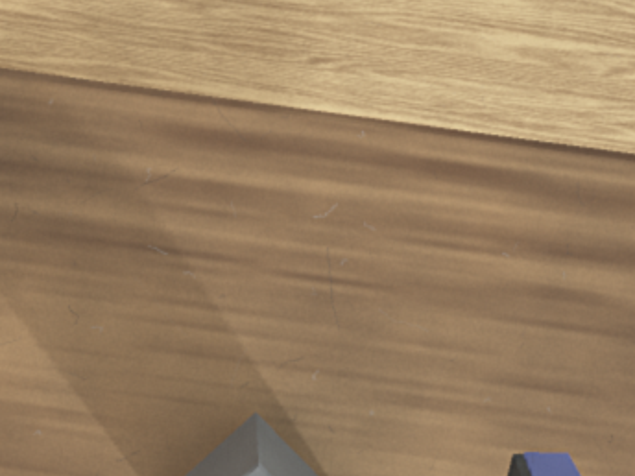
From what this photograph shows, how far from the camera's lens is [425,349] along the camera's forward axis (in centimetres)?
23.0

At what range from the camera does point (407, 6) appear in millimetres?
1092

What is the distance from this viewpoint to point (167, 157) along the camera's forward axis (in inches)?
8.49

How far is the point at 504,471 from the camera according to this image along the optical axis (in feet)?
0.780

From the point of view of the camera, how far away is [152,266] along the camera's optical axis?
0.220 meters

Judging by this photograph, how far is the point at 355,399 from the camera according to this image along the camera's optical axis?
0.757ft

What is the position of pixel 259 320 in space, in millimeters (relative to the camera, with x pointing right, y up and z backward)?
(-16, -22, -225)

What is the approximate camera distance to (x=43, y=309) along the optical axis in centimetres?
21.9

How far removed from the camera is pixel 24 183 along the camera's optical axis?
0.213m

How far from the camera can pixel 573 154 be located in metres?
0.226
